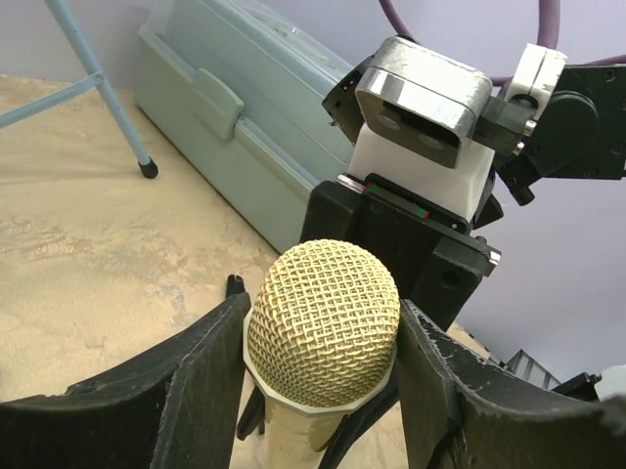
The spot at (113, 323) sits 35.9 cm from the camera.
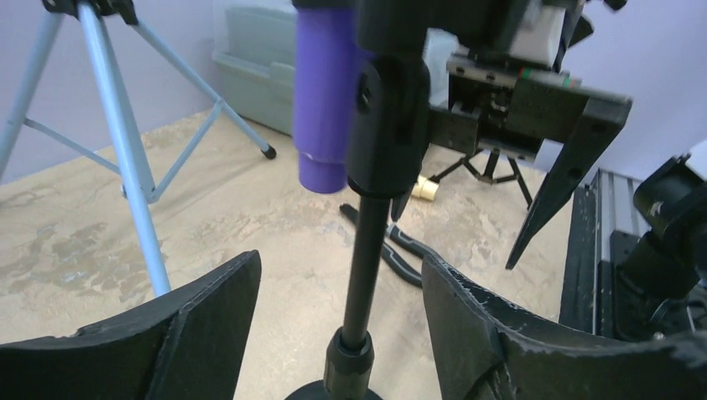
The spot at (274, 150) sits 60.2 cm from the camera.
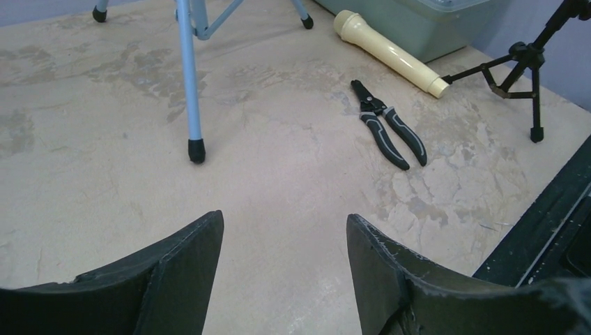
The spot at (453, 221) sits 34.2 cm from the camera.
